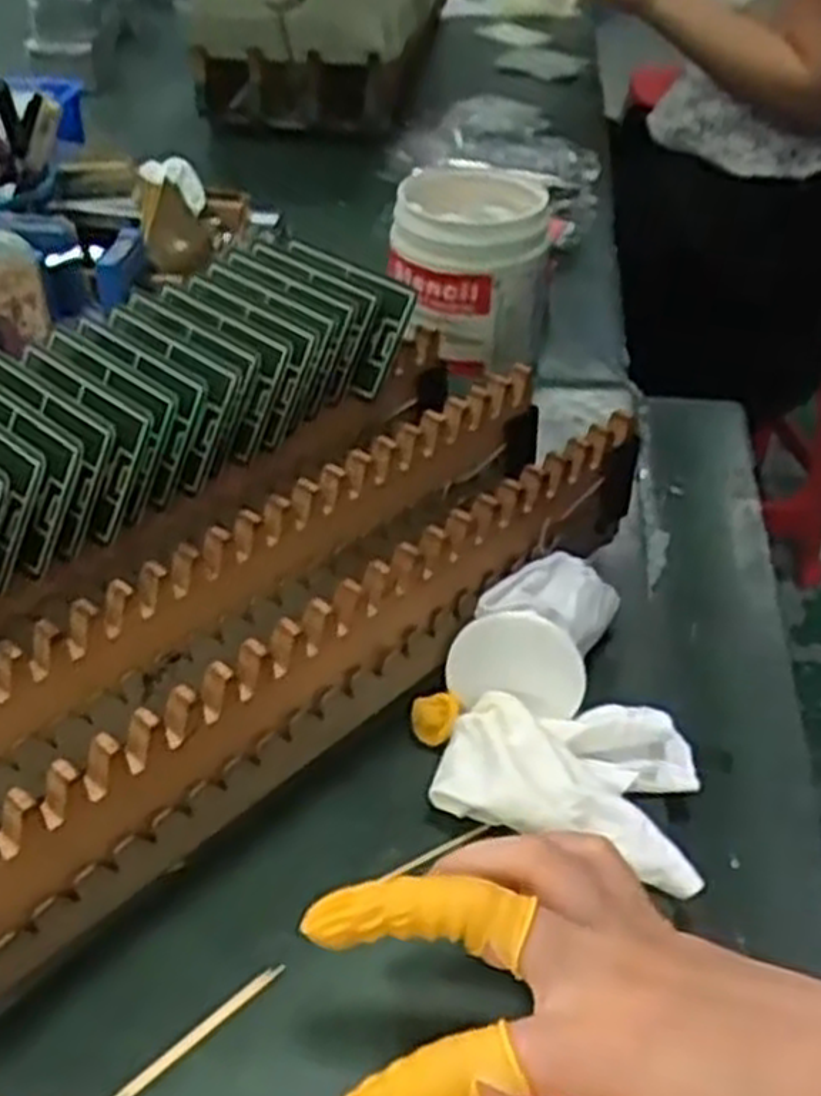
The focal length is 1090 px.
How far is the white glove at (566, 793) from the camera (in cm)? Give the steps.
Endpoints: (429, 785), (703, 887)
True size ≈ 10.7 cm
Size in pixels = √((703 - 429)² + (887 - 785)²) = 292 px
Depth = focal length · true size / size in pixels = 1090 · 10.7 / 292 = 39.9 cm
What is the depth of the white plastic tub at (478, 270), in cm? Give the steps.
Endpoints: (472, 164), (472, 377)
True size ≈ 12.9 cm
Size in pixels = 377 - 164 = 213 px
Depth = focal length · true size / size in pixels = 1090 · 12.9 / 213 = 66.0 cm
